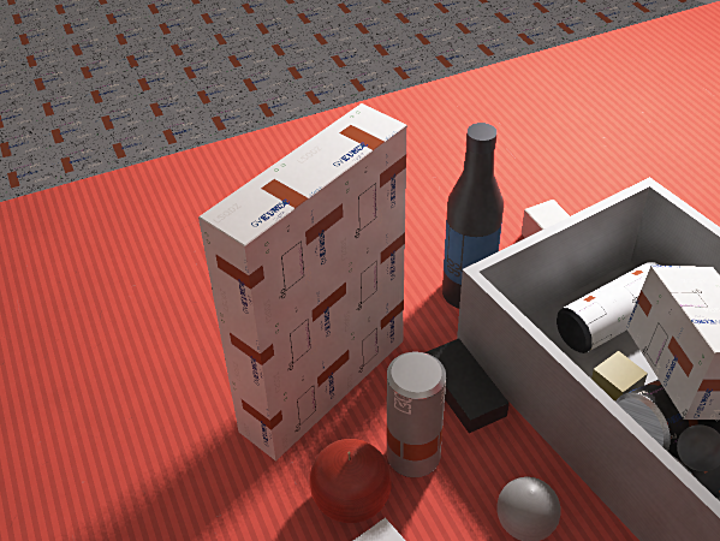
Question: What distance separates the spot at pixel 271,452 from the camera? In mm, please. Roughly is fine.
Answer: 915 mm

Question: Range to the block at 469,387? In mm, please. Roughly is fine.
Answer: 950 mm

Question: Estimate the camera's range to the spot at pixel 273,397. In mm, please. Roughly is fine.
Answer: 855 mm

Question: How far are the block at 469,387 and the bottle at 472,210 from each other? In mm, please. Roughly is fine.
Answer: 182 mm

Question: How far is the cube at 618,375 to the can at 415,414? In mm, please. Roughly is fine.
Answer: 239 mm

